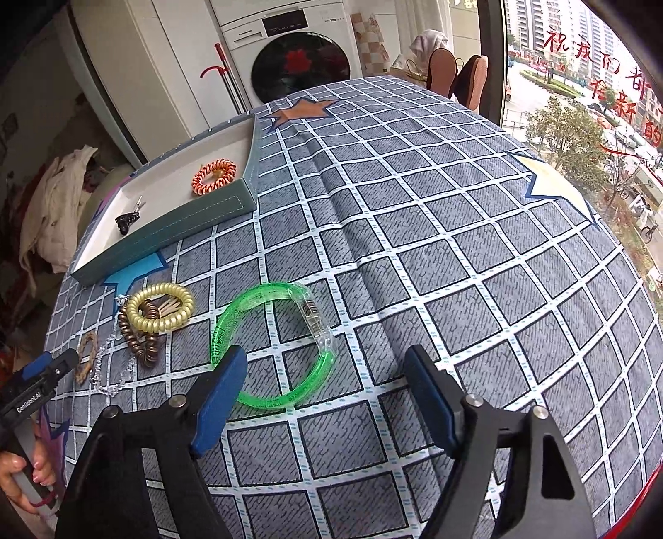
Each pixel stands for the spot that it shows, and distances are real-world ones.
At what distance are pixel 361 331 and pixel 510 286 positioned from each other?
0.10 m

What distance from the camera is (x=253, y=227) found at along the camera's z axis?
0.676 ft

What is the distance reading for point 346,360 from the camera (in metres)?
0.13

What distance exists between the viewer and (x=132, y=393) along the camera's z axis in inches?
5.70

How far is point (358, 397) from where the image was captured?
119 mm

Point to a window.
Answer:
(589, 83)

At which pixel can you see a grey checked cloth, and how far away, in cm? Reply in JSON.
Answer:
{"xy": [456, 232], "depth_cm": 16.1}

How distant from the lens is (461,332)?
12.4cm

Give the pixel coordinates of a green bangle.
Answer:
(269,344)

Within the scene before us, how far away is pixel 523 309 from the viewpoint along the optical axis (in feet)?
0.39

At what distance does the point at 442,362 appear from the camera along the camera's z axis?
0.387 ft

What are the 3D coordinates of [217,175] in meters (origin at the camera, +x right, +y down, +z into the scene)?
(-0.124, -0.126, 0.260)

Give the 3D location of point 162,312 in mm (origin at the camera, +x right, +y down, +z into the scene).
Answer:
(-133, 24, 178)

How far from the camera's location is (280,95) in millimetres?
1029

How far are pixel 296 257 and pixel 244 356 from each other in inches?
3.39

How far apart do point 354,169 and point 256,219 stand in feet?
0.33

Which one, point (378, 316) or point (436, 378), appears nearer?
point (436, 378)

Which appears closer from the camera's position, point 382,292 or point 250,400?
point 250,400

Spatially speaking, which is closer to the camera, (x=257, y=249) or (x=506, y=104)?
(x=257, y=249)

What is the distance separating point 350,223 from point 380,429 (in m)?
0.14
